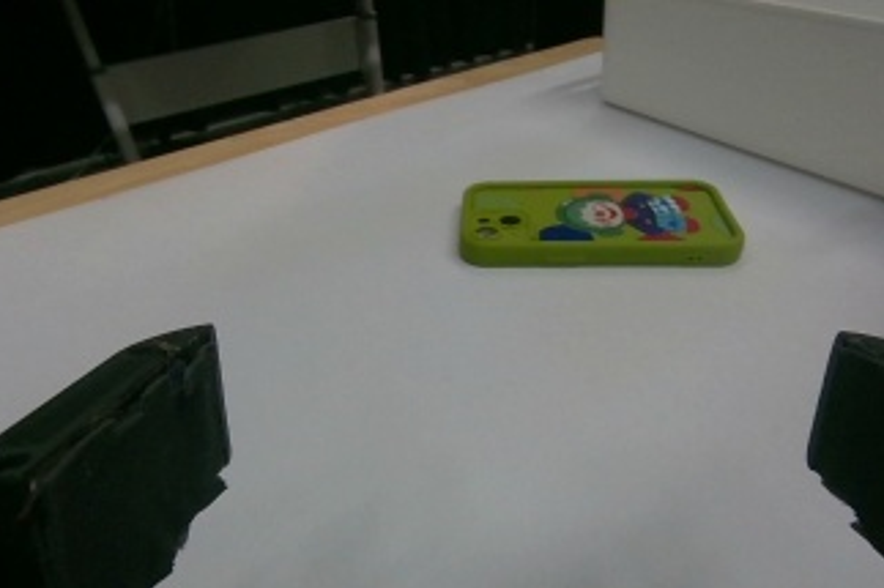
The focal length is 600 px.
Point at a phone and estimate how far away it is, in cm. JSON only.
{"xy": [548, 222], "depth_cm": 32.9}
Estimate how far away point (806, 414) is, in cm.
23.2
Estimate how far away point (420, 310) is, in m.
0.29
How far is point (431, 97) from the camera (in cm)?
57.8
